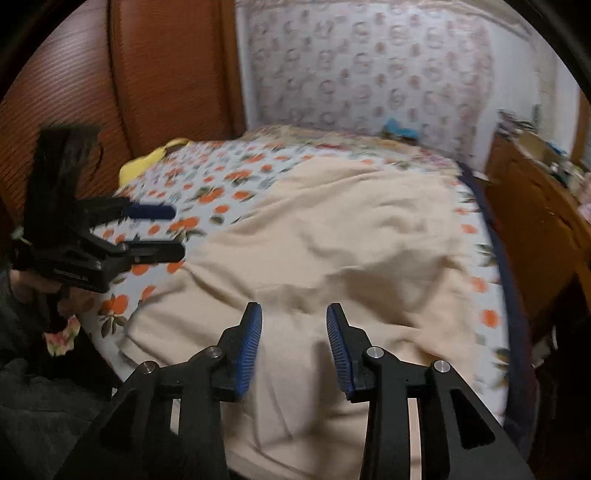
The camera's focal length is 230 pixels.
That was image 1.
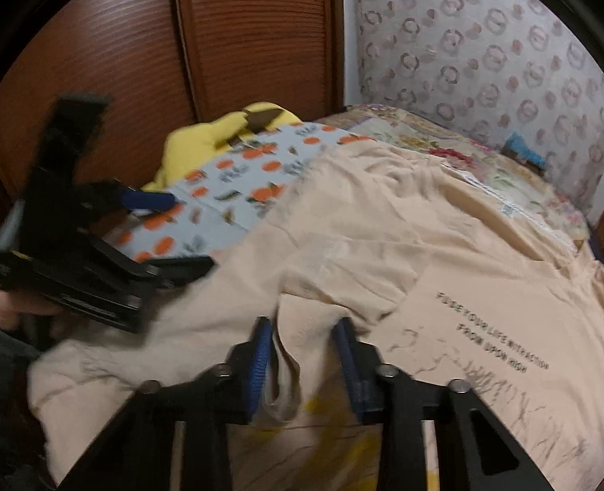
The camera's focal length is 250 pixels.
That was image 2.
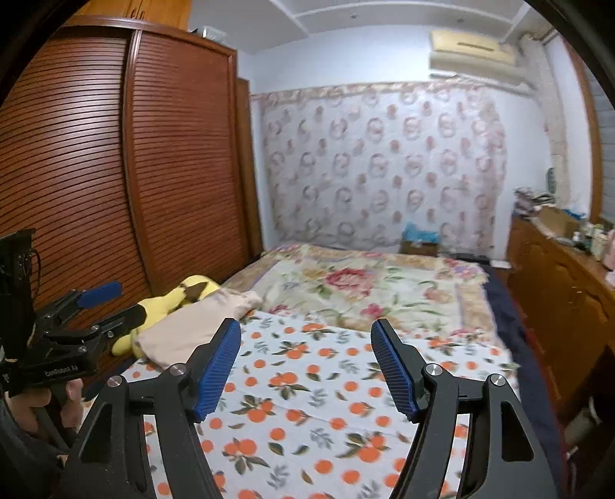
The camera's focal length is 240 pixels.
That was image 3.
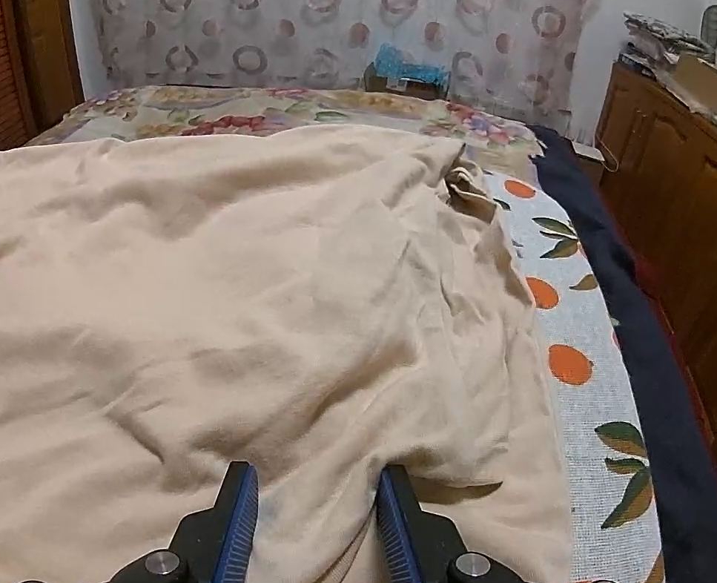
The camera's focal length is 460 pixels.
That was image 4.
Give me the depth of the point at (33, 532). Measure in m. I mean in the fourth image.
0.088 m
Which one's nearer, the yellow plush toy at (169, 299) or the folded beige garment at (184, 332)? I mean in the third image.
the folded beige garment
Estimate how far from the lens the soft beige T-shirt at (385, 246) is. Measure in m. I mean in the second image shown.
0.164 m
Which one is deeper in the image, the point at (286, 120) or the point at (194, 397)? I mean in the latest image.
the point at (286, 120)
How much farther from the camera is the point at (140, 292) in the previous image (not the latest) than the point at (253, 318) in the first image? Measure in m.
0.736 m
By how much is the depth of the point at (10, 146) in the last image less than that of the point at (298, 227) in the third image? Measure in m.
1.297 m
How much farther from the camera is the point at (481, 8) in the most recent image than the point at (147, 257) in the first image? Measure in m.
1.458 m
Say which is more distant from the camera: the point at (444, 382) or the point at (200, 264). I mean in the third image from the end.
the point at (200, 264)
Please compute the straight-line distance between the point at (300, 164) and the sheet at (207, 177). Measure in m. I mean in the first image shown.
0.160 m
